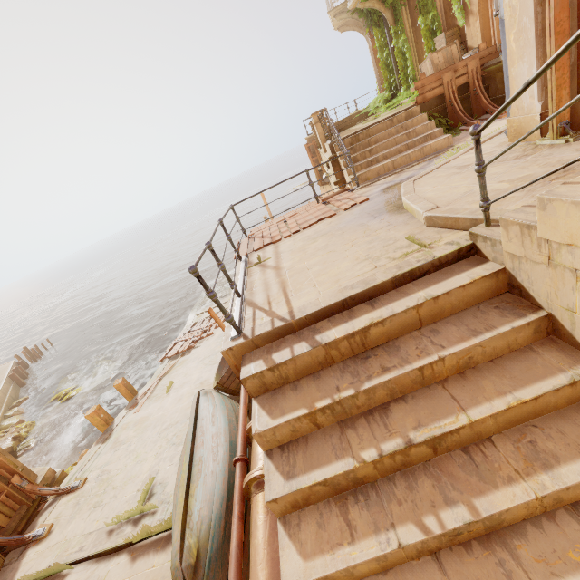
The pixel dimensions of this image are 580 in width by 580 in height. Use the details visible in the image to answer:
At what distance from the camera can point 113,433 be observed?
33.0 feet

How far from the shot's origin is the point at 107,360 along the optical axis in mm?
23203

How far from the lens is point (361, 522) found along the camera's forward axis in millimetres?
2234

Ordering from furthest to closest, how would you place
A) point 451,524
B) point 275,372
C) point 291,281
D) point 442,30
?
point 442,30 > point 291,281 > point 275,372 > point 451,524

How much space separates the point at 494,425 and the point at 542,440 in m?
0.31

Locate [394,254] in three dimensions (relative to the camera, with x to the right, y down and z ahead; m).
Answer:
(1.34, -0.46, 3.70)

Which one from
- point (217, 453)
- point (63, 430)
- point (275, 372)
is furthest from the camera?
point (63, 430)

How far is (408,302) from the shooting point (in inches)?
118

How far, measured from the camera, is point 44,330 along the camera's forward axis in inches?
1860

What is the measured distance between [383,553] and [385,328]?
1.77 m

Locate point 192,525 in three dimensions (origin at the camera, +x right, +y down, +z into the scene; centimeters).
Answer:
(-141, 341, 420)

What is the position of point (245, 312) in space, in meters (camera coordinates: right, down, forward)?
(-0.63, 0.31, 4.05)

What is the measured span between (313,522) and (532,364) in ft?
7.44

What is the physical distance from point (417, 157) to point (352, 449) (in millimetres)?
7737

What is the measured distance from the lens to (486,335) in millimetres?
2607

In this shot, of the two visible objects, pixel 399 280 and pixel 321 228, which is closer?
pixel 399 280

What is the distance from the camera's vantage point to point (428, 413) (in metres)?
2.49

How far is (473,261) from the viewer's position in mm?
3146

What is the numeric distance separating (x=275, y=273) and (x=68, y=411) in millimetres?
20551

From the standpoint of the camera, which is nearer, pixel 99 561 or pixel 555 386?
pixel 555 386

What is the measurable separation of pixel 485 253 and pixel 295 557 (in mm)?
3270

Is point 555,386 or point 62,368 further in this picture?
point 62,368

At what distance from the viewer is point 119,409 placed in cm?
1656
